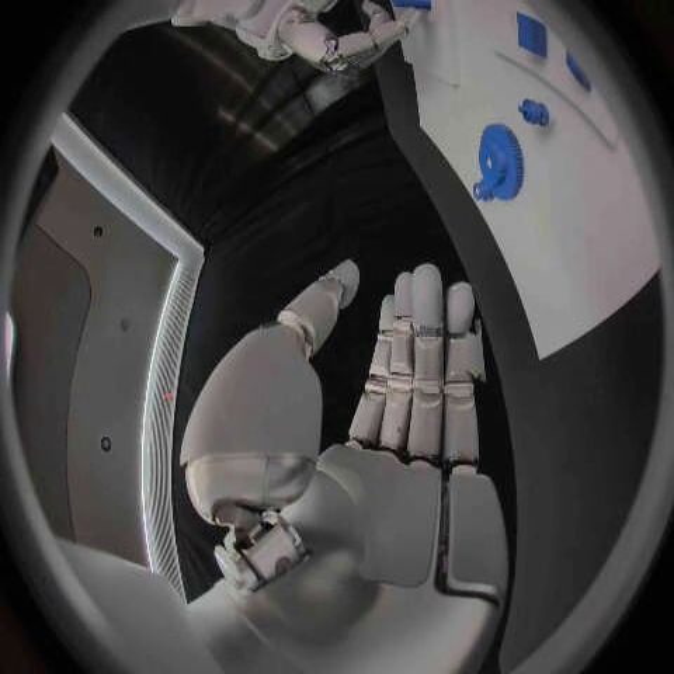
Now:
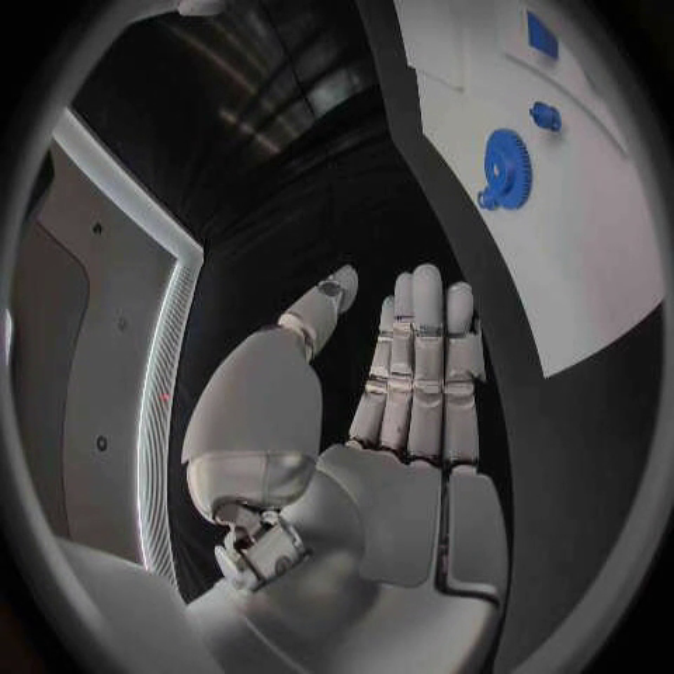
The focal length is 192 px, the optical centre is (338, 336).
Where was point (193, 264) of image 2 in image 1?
[193, 263]
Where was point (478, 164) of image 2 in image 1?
[473, 158]
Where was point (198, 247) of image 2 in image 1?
[199, 247]
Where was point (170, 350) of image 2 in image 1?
[173, 349]
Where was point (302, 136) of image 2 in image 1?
[301, 134]
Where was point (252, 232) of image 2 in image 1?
[252, 230]
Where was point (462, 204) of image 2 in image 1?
[460, 196]
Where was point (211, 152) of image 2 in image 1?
[210, 151]
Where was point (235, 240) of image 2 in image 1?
[235, 239]
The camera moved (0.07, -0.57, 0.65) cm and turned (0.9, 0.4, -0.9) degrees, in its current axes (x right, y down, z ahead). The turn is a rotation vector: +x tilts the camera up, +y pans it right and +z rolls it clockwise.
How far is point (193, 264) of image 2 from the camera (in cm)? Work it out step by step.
In image 1: (193, 263)
Lens distortion: too large to triangulate
Depth by eye ≈ 129.8 cm
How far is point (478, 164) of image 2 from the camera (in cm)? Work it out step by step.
In image 1: (473, 158)
Lens distortion: too large to triangulate
Depth by eye ≈ 14.6 cm
